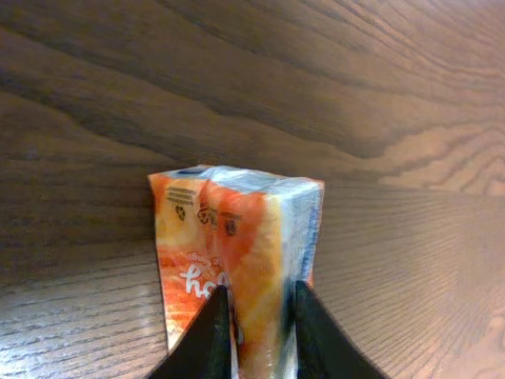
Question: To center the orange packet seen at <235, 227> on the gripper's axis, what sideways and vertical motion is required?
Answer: left 0.4 centimetres; up 2.9 centimetres

